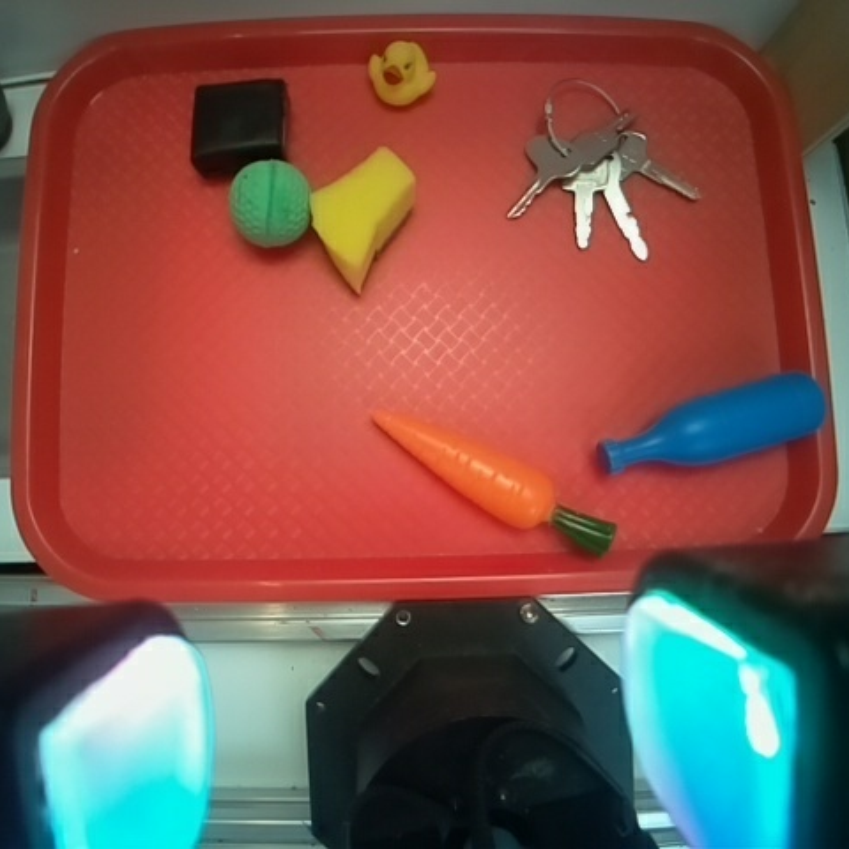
> To crop this photo so the blue bottle at (713, 427) is cut out but the yellow sponge at (363, 213) stays in, which side should be trimmed: left or right?
right
> If your eyes travel up the frame, which of the green ball at (271, 198) or the toy carrot at (483, 480) is the final one they meet?
the green ball
> Placing cropped thumbnails of the toy carrot at (483, 480) and the blue bottle at (713, 427) side by side in their original left-to-right order, which would be at the left end, the toy carrot at (483, 480) or the blue bottle at (713, 427)?
the toy carrot
> To shift a digital zoom from framing the green ball at (271, 198) to framing the toy carrot at (483, 480), which horizontal direction must the view pan in the image, left or right?
right
> If a scanner moves across this frame left to right, which of the green ball at (271, 198) or the rubber duck at (402, 73) gets scanned earlier?
the green ball
> Numbering them 1 and 2 from the right in this photo, which gets number 1, the black block at (239, 124) or the rubber duck at (402, 73)?
the rubber duck
